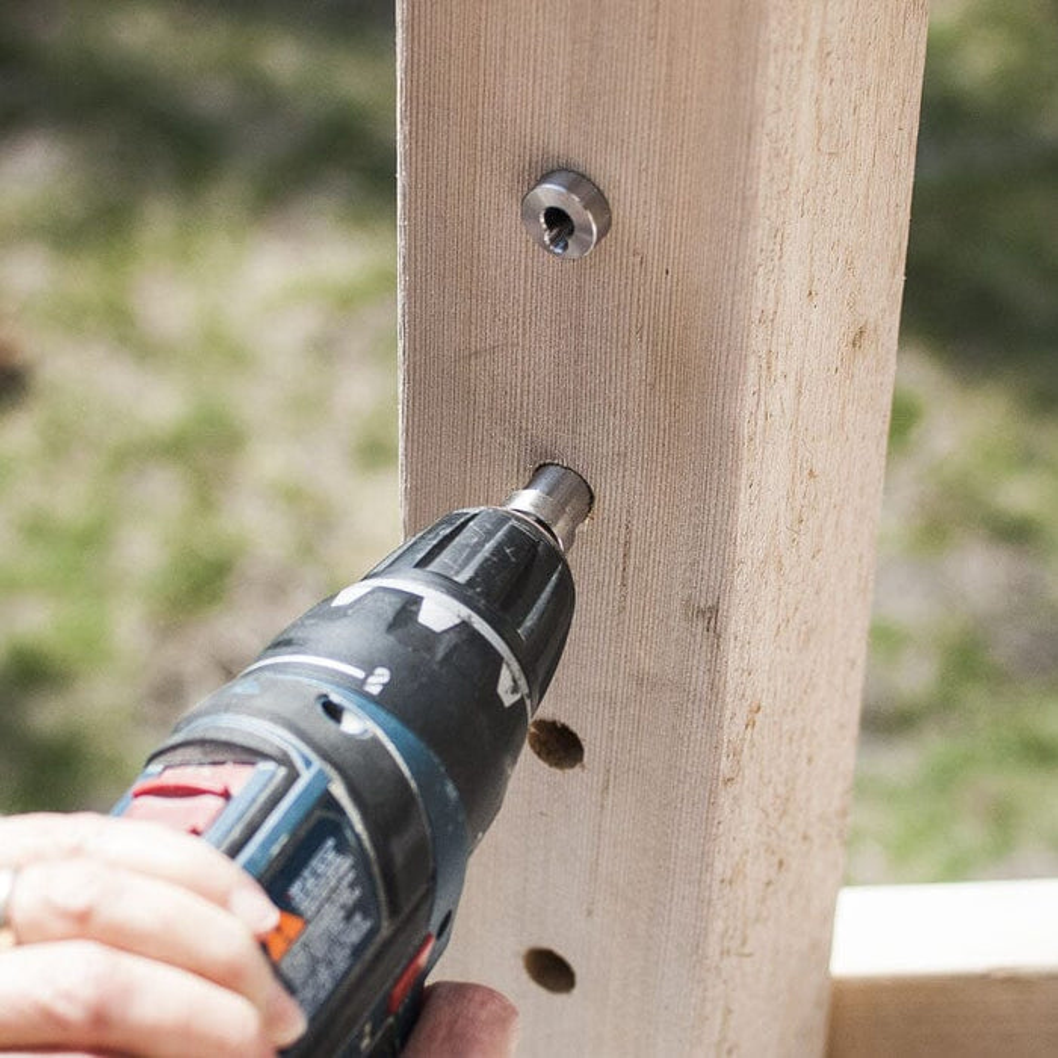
Operator: Can I get the width of the metal fitting @ column 555, row 502? Reply in plain English.
Robot: Edge to edge, the metal fitting @ column 555, row 502 spans 0.016 metres.
Operator: Let's figure out how wide the cordless drill is. Reply in plain English.
Robot: The real-world width of the cordless drill is close to 0.064 metres.
Operator: distance camera the metal fitting @ column 555, row 502
Reply in plain English.
Robot: The distance between the lens and the metal fitting @ column 555, row 502 is 0.571 metres.
